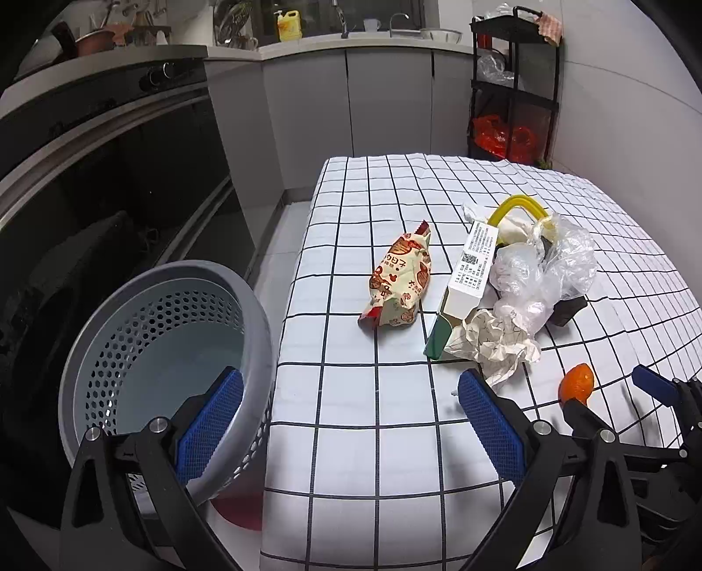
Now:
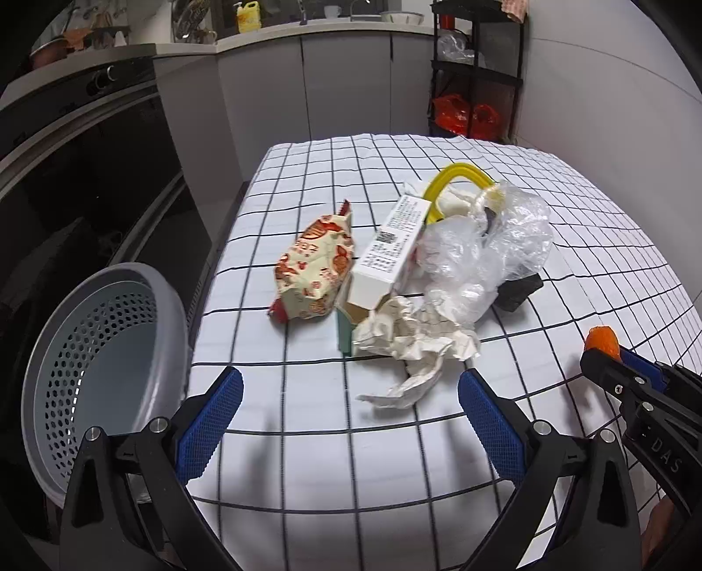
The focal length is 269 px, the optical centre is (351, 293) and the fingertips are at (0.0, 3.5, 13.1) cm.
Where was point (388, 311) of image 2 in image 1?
[476, 321]
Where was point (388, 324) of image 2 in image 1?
[477, 332]
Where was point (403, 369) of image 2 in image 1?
[477, 372]
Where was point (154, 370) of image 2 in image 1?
[245, 367]
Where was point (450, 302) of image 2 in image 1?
[520, 316]
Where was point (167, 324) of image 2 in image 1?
[255, 324]
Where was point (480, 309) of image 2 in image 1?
[540, 323]
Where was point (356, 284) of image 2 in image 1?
[451, 297]
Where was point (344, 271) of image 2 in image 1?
[425, 285]
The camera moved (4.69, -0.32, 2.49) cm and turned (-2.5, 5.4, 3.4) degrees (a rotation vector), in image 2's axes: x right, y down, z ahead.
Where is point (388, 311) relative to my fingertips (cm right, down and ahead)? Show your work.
Same point in image 1: (476, 321)
Lens distortion: too large to triangulate
Estimated depth ≈ 14.1 cm
Right of the camera = (x - centre x) * depth / focal length = (388 - 351) * 14.1 / 269 = 1.9 cm
Down from the camera = (y - centre y) * depth / focal length = (311 - 293) * 14.1 / 269 = 0.9 cm
Offset = (right, down, depth) - fingertips = (1.9, 0.9, 14.1) - (0.0, 3.5, 13.1) = (1.9, -2.6, 1.0) cm
Would closing now pinch that exact spot? no
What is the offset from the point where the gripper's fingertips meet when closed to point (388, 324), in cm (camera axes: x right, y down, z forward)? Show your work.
Same point in image 1: (477, 332)
Lens distortion: too large to triangulate
Estimated depth ≈ 13.9 cm
Right of the camera = (x - centre x) * depth / focal length = (388 - 351) * 13.9 / 269 = 1.9 cm
Down from the camera = (y - centre y) * depth / focal length = (324 - 293) * 13.9 / 269 = 1.6 cm
Offset = (right, down, depth) - fingertips = (1.9, 1.6, 13.9) - (0.0, 3.5, 13.1) = (1.9, -1.9, 0.8) cm
Would closing now pinch that exact spot? maybe
